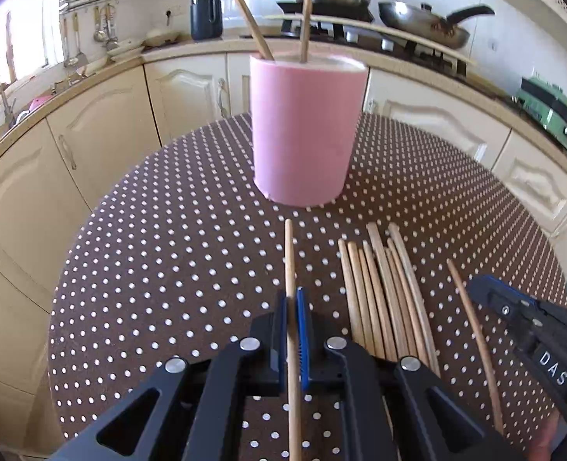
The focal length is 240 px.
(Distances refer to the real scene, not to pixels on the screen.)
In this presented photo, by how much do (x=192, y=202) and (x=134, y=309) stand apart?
0.102 m

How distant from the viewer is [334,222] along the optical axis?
0.604 feet

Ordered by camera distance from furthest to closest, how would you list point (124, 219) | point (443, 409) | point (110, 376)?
1. point (124, 219)
2. point (110, 376)
3. point (443, 409)

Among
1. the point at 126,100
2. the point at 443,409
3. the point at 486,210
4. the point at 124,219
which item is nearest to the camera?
the point at 443,409

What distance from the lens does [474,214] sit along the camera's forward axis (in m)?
0.201

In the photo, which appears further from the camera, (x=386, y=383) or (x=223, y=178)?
(x=223, y=178)

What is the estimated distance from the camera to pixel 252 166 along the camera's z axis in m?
0.230

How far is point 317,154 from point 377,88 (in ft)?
1.634

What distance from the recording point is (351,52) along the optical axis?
0.442 m

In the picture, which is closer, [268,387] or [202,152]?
[268,387]

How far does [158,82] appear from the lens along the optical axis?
70.5 centimetres

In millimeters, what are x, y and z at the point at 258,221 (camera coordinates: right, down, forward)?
(-19, -7, 182)

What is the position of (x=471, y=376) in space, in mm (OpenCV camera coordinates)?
(126, 97, 99)

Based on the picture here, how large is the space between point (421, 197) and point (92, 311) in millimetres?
305

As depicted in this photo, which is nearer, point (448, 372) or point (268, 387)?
point (268, 387)

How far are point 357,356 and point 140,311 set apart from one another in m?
0.133

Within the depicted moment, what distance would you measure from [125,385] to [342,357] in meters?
0.128

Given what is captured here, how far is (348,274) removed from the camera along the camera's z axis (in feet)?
0.495

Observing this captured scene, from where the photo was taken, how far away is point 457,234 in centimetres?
18.1

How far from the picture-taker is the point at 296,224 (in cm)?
18.2

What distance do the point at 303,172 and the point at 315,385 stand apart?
5.43 inches

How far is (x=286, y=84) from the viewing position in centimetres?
11.9

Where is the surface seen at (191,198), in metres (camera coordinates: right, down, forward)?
(-0.081, -0.029, 0.199)
